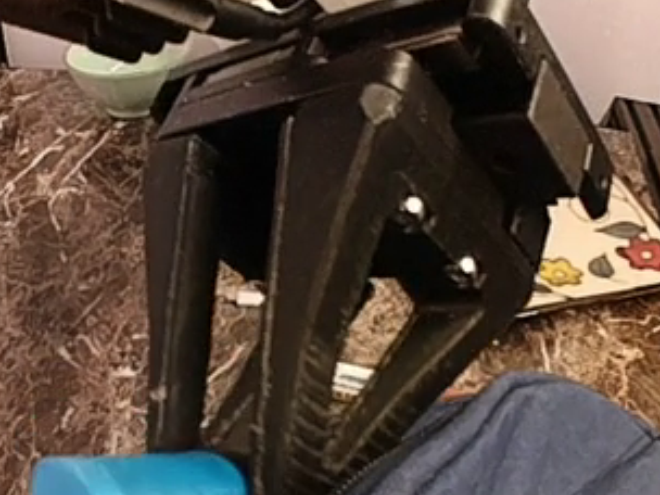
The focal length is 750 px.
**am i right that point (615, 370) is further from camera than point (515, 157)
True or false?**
true

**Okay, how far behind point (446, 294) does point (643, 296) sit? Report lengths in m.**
around 0.364 m

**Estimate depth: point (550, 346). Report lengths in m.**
around 0.475 m

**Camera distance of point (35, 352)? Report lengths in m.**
around 0.449 m

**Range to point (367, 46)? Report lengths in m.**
around 0.148 m

